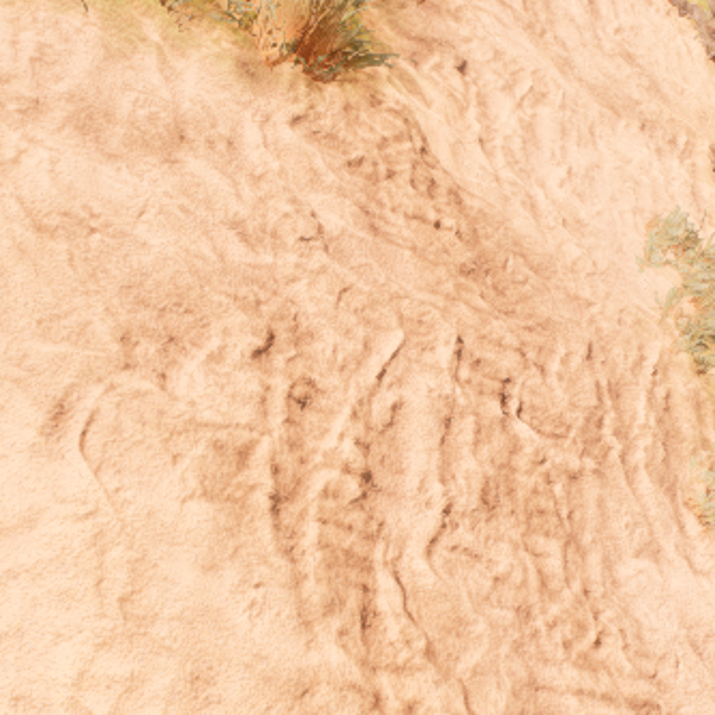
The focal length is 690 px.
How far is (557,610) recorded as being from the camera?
1938 millimetres

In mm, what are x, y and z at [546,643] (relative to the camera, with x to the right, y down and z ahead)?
(493, 772, 1878)

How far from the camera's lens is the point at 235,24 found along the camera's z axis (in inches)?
92.0

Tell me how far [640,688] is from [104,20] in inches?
95.2

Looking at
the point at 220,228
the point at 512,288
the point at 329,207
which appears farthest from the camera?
the point at 512,288

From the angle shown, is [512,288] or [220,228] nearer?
[220,228]

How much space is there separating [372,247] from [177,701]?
4.82 feet

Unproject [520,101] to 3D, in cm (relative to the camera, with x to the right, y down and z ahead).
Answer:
(71, -115, 334)

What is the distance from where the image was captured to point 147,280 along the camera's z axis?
5.44 ft

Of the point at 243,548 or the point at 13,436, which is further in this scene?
the point at 243,548

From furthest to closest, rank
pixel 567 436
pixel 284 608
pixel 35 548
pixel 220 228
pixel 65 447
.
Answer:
1. pixel 567 436
2. pixel 220 228
3. pixel 284 608
4. pixel 65 447
5. pixel 35 548

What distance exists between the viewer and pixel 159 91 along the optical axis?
78.0 inches

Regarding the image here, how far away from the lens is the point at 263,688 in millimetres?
1338

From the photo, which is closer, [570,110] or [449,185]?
[449,185]

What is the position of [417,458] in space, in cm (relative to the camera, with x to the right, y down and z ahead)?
(15, 28, 189)

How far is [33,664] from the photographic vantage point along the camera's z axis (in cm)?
111

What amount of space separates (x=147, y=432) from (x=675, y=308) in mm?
2583

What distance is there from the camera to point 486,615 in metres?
1.79

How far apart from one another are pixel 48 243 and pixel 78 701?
979 millimetres

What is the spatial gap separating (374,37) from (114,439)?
213 centimetres

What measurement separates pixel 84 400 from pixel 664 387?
2.27m

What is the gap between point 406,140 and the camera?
2600 mm

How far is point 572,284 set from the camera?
2845 mm
